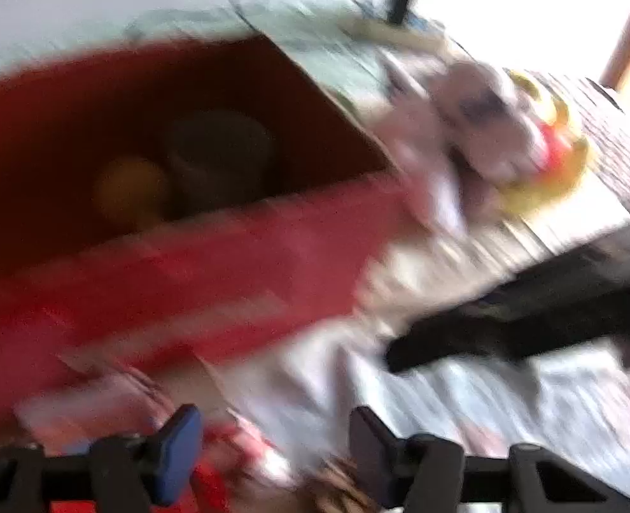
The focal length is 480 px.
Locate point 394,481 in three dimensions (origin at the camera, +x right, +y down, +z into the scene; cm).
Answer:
(1.9, 5.0, 9.7)

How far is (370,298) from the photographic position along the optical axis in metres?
0.344

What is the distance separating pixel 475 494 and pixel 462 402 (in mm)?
225

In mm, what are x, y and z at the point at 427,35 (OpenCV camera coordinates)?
(175, -338, 650)

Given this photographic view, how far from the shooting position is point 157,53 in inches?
12.11

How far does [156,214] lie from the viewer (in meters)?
0.322

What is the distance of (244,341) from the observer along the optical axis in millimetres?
282

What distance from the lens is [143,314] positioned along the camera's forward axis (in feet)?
0.708

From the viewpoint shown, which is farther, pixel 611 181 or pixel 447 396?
pixel 611 181

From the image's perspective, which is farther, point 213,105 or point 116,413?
point 213,105

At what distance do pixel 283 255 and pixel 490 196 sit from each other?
0.239 metres

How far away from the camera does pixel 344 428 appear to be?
0.274 m

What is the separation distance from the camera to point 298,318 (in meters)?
0.295

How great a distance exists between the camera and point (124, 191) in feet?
1.021

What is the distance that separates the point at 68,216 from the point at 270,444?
244 mm

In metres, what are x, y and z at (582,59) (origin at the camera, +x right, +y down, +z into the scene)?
(0.797, -0.592, 1.143)

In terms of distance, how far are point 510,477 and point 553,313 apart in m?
0.066

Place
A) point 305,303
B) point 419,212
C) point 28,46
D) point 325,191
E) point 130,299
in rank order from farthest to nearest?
point 28,46, point 419,212, point 325,191, point 305,303, point 130,299

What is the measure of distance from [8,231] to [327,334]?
0.869 ft

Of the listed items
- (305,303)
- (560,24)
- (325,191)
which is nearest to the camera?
(305,303)

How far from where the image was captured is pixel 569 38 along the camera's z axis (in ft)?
3.457

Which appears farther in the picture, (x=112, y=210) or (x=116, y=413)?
(x=112, y=210)

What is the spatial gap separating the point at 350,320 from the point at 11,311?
22.2cm
